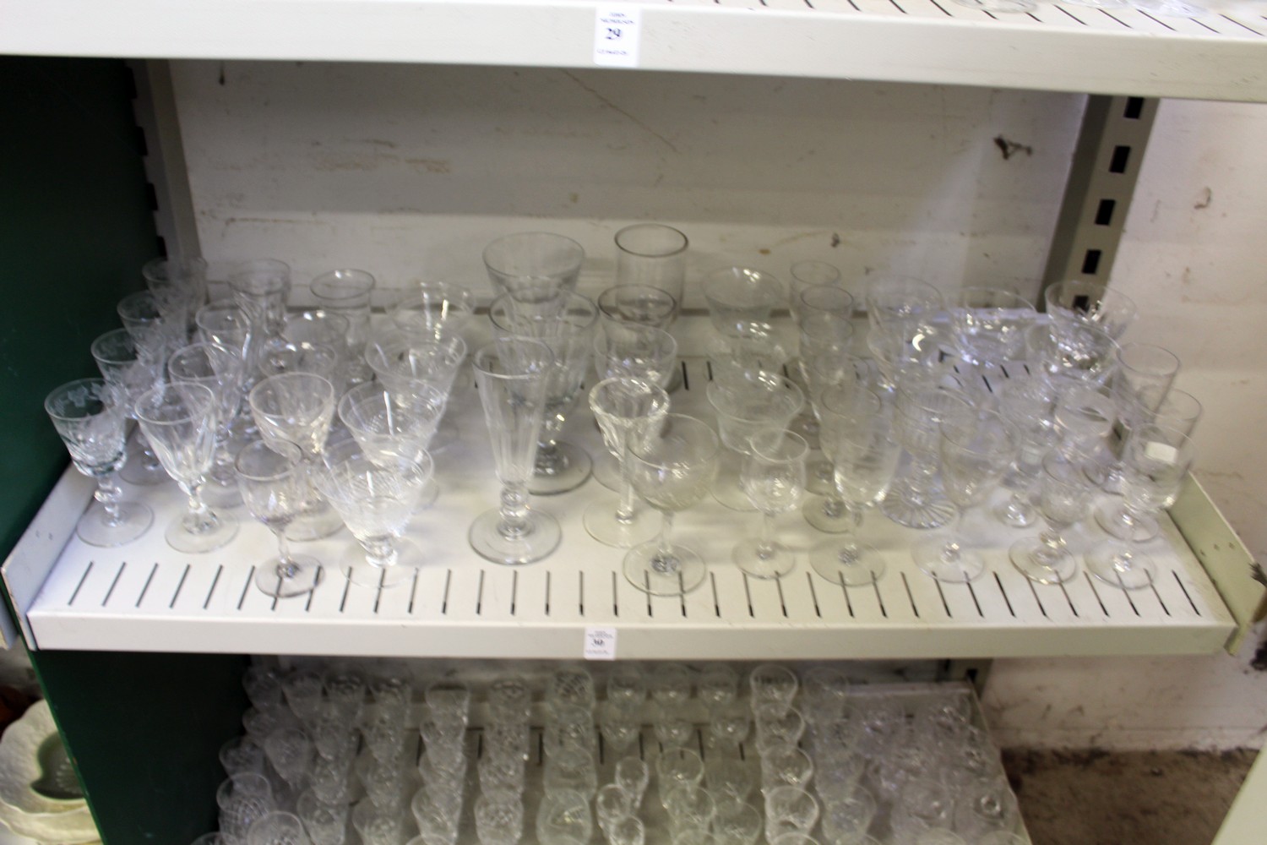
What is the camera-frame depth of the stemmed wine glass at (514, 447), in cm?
119.8
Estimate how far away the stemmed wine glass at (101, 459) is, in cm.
120.4
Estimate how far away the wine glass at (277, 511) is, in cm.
116.3
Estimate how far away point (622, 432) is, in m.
1.236
